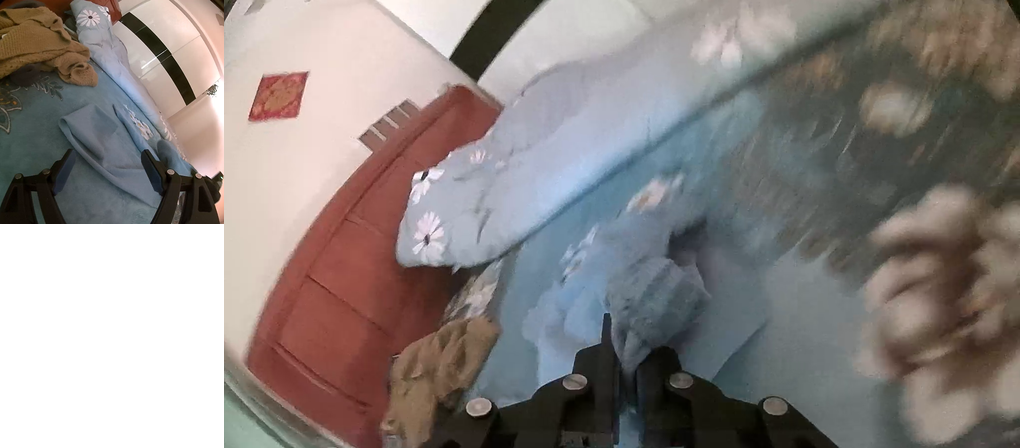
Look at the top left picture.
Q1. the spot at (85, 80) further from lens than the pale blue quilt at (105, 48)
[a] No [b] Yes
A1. a

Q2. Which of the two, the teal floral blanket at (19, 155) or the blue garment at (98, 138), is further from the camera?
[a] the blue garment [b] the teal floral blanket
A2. a

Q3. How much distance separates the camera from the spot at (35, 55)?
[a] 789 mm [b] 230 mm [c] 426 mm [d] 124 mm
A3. d

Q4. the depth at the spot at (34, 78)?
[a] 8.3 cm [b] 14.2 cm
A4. b

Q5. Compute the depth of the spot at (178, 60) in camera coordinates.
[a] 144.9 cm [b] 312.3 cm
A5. a

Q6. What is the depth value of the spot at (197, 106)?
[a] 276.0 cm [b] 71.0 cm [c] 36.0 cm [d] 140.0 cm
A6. a

